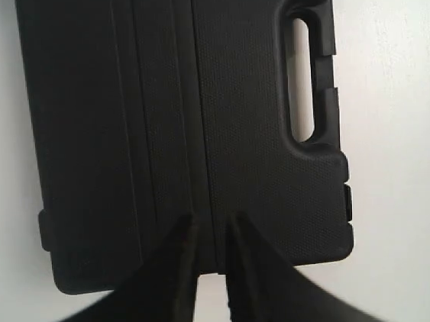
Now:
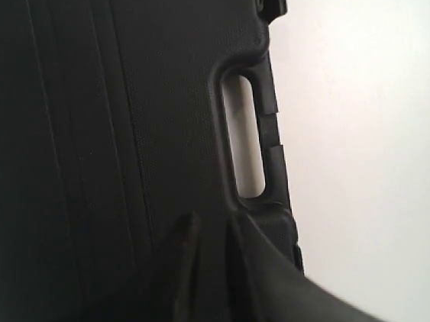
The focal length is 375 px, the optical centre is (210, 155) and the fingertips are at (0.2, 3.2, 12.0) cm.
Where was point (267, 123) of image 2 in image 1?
[322, 64]
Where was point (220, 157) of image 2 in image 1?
[280, 103]
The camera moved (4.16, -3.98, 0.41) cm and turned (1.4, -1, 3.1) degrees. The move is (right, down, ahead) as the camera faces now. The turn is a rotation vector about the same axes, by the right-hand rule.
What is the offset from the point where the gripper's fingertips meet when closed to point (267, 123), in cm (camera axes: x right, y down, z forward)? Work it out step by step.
Same point in image 1: (322, 64)
Lens distortion: small
With the camera's turn undone = (322, 64) rotated by (-1.4, 1, -3.1) degrees = (324, 67)
Shift in x = 324 - 267 = 57 px
Pixels from centre = 324 - 210 = 114 px
Depth = (focal length × move right - pixels from centre × move ahead) / shift = (375 × 4.16 - 114 × 0.41) / 57 = (1560 - 46.74) / 57 = 1513.26 / 57 = 26.5 cm
Right of the camera = (x - centre x) × depth / focal length = (267 - 210) × 26.5 / 375 = 4.0 cm
Down from the camera = (y - centre y) × depth / focal length = (123 - 155) × 26.5 / 375 = -2.3 cm
Offset = (right, down, depth) - fingertips = (4.0, -2.3, 26.5) - (0.2, 3.2, 12.0) = (3.8, -5.5, 14.5) cm
If I closed now, would that point be between the fingertips? no
